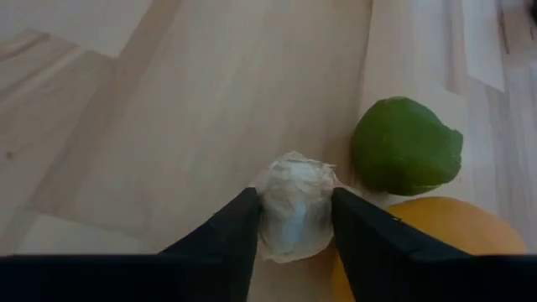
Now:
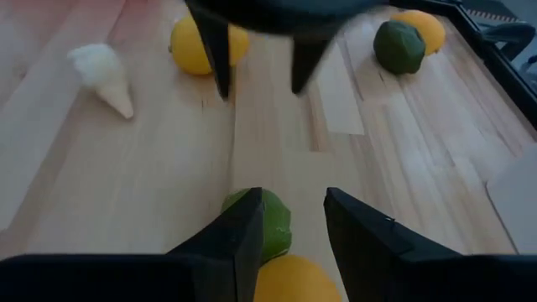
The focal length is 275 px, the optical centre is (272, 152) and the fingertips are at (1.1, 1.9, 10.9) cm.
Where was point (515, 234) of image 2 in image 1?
out of view
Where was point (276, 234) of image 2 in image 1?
[439, 157]
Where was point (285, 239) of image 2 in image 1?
[450, 169]
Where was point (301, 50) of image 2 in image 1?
out of view
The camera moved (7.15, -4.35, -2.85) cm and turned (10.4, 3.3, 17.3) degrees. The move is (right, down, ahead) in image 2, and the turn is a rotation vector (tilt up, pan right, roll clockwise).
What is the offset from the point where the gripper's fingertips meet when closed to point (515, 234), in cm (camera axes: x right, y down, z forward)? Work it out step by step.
Match in image 1: out of view, so can't triangulate
Depth by eye ~ 23.7 cm
Right of the camera ~ 21.2 cm
Down from the camera ~ 7.2 cm
From the fingertips = (right, down, depth) - fingertips = (21.2, 7.2, 23.7) - (1.1, 1.9, 10.9) = (20.1, 5.3, 12.8) cm
Would the fingertips close on that exact spot? no
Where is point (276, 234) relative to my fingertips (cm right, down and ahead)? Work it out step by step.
Match in image 1: (439, 157)
Lens distortion: small
Without the rotation = (439, 157) rotated by (-10.4, -3.3, -17.3) degrees = (420, 159)
Parallax in x = 420 - 276 = 144 px
Pixels from centre = 420 - 272 = 148 px
Depth = (focal length * move right - pixels from centre * move ahead) / parallax = (275 * 7.15 - 148 * (-2.85)) / 144 = (1966.25 - (-421.8)) / 144 = 2388.05 / 144 = 16.6 cm
Right of the camera = (x - centre x) * depth / focal length = (276 - 272) * 16.6 / 275 = 0.2 cm
Down from the camera = (y - centre y) * depth / focal length = (234 - 152) * 16.6 / 275 = 4.9 cm
From the fingertips = (right, down, depth) - fingertips = (0.2, 4.9, 16.6) - (1.1, 1.9, 10.9) = (-0.9, 3.0, 5.7) cm
Would the fingertips close on that exact spot? no
